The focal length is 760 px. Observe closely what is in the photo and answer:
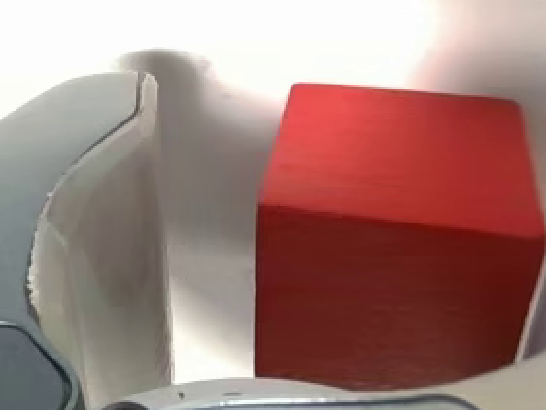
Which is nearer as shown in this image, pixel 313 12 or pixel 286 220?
pixel 286 220

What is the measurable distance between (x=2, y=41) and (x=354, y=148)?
0.259 ft

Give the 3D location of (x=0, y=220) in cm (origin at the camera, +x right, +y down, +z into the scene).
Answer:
(-3.0, 0.2, 8.2)

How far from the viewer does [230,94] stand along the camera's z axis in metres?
0.150

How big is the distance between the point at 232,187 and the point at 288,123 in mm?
39

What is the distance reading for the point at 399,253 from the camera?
0.359 ft

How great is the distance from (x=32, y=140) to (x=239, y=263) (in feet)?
0.288

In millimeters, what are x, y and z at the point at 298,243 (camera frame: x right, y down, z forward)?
(3, 5, 112)

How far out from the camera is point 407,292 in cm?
11.3

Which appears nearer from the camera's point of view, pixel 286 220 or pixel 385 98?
pixel 286 220

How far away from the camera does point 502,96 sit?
141 millimetres

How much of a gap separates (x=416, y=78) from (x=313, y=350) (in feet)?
0.175

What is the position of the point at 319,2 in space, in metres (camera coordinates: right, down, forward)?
(0.008, -0.036, 0.136)

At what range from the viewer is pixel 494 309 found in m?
0.111

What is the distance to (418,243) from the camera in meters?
0.108

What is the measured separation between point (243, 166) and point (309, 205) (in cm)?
5.2

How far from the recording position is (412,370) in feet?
0.395

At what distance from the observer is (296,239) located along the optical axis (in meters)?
0.112

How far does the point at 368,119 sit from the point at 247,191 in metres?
0.042

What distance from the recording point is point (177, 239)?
0.571ft
